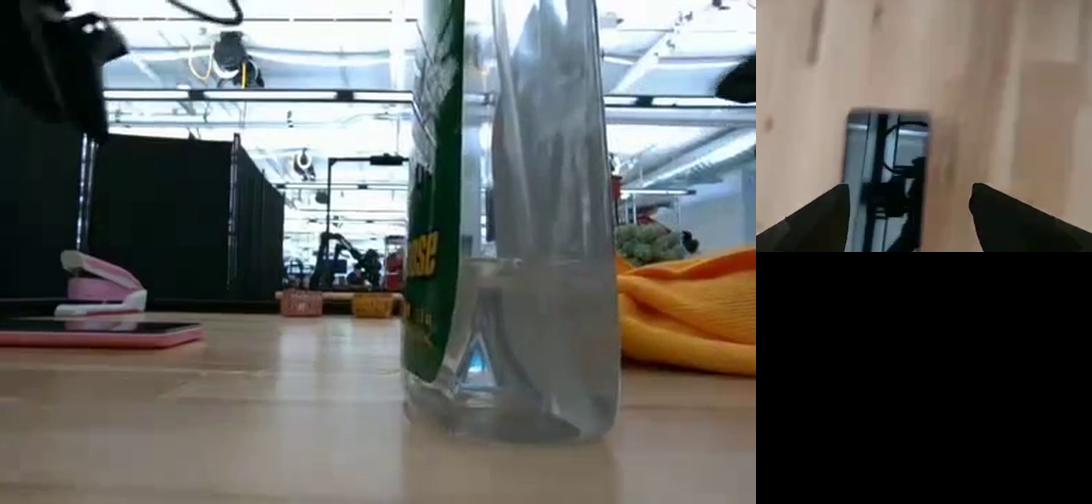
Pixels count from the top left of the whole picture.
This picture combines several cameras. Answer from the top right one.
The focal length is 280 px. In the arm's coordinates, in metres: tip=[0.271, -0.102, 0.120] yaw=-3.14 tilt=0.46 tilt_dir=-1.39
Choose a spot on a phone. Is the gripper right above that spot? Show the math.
Phone: at (885, 196)
Where the gripper would land: (914, 185)
Error right in the picture: about -0.025 m
Error up in the picture: about -0.009 m
Picture right, in the arm's axes = (cos(yaw), sin(yaw)) = (cos(-3.14), sin(-3.14)) = (-1.000, -0.002)
Picture up, in the arm's axes = (-sin(yaw), cos(yaw)) = (0.002, -1.000)
Move = error right * picture right + error up * picture up = -0.025 * (-1.000, -0.002) + (-0.009) * (0.002, -1.000) = (0.025, 0.009) m
Goal = tip + move = (0.271, -0.102) + (0.025, 0.009) = (0.296, -0.093) m
Length of the move = sqrt(0.025^2 + 0.009^2) = 0.027 m
Lined up (within 0.02 m)? 0.027 >= 0.02, so no
